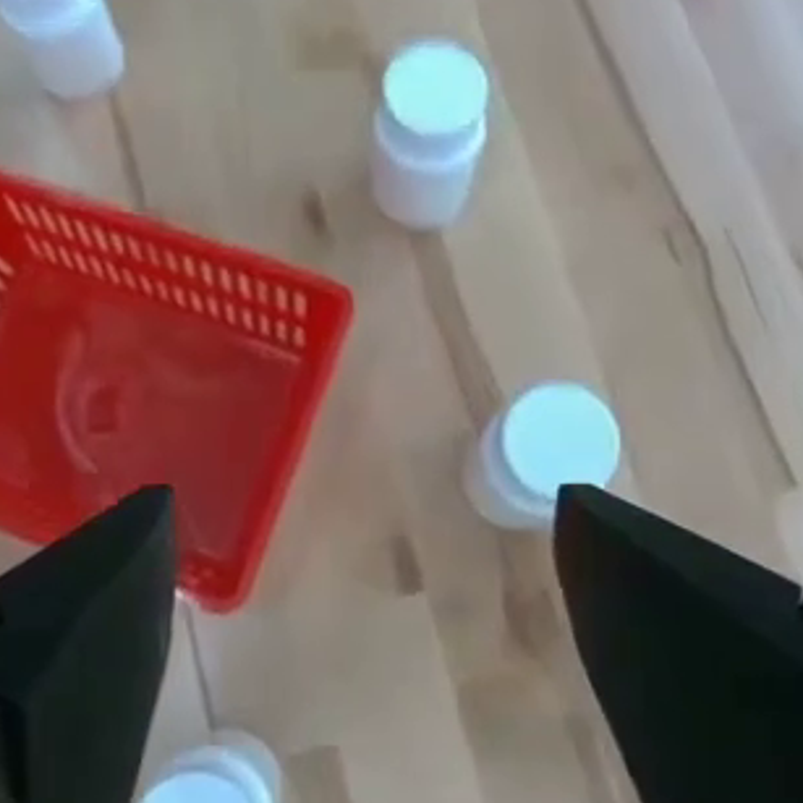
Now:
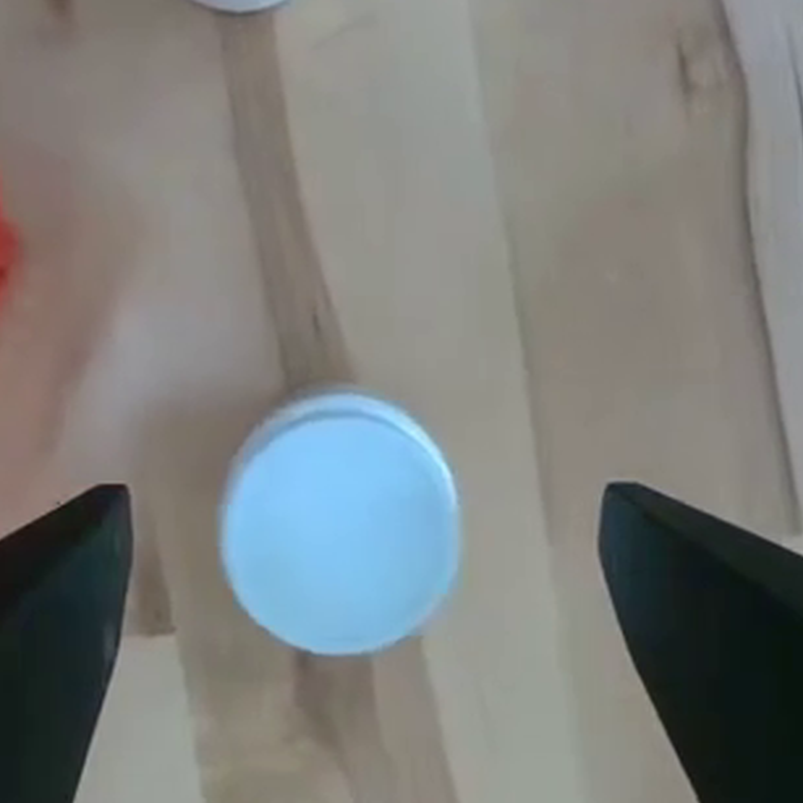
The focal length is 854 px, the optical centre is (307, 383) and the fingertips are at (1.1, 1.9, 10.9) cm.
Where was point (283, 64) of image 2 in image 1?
[450, 254]
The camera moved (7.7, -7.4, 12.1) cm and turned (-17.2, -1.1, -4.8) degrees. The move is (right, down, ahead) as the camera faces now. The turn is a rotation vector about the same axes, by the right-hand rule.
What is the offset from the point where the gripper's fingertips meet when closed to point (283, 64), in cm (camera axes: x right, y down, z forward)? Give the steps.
Same point in image 1: (450, 254)
Lens distortion: small
Without the rotation = (450, 254) rotated by (17.2, 1.1, 4.8) degrees = (504, -15)
Shift in x = 504 - 283 = 221 px
Pixels from centre = 504 - 307 = 197 px
Depth = (focal length * move right - pixels from centre * move ahead) / shift = (854 * 7.7 - 197 * 12.1) / 221 = (6575.8 - 2383.7) / 221 = 4192.1 / 221 = 19.0 cm
Right of the camera = (x - centre x) * depth / focal length = (283 - 307) * 19.0 / 854 = -0.5 cm
Down from the camera = (y - centre y) * depth / focal length = (64 - 383) * 19.0 / 854 = -7.1 cm
Offset = (right, down, depth) - fingertips = (-0.5, -7.1, 19.0) - (1.1, 1.9, 10.9) = (-1.6, -9.0, 8.1) cm
Would the fingertips close on that exact spot? no
